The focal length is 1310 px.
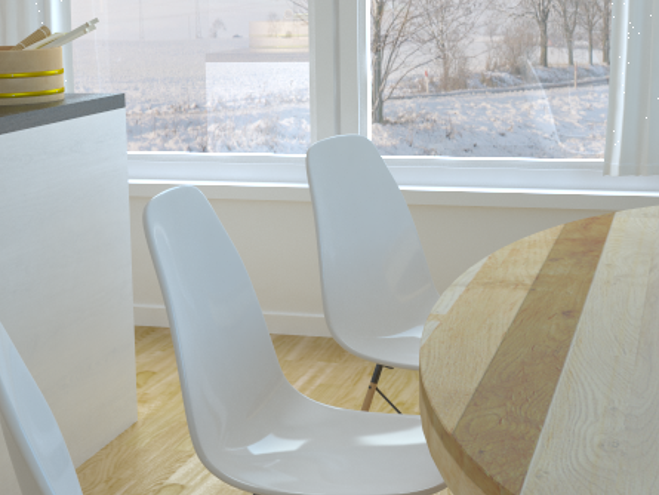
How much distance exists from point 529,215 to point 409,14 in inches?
31.6

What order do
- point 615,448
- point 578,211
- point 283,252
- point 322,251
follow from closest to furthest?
point 615,448 → point 322,251 → point 578,211 → point 283,252

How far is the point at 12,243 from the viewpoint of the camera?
3046mm

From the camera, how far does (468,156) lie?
179 inches

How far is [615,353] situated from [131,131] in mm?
3306

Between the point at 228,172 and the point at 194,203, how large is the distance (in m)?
2.51

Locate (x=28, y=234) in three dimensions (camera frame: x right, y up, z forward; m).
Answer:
(-0.72, 0.03, 3.12)

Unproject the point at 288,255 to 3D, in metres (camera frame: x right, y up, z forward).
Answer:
(-0.15, -0.03, 4.69)

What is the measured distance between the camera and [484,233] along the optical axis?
448 centimetres

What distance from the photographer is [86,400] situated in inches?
137

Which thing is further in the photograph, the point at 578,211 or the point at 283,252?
the point at 283,252

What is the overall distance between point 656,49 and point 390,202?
1.49 m

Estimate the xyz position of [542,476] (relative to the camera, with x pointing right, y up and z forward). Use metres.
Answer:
(0.22, -0.23, 1.36)

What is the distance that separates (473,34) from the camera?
446 cm

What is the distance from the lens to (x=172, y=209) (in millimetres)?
2159

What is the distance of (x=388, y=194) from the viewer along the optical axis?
9.90 ft

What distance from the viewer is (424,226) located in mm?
4535

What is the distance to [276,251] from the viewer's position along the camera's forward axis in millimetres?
4695

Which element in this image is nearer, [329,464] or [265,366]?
[329,464]

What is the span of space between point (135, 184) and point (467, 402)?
3.28 meters

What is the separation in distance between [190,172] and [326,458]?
2698 millimetres

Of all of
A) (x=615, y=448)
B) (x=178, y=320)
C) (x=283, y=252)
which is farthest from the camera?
(x=283, y=252)
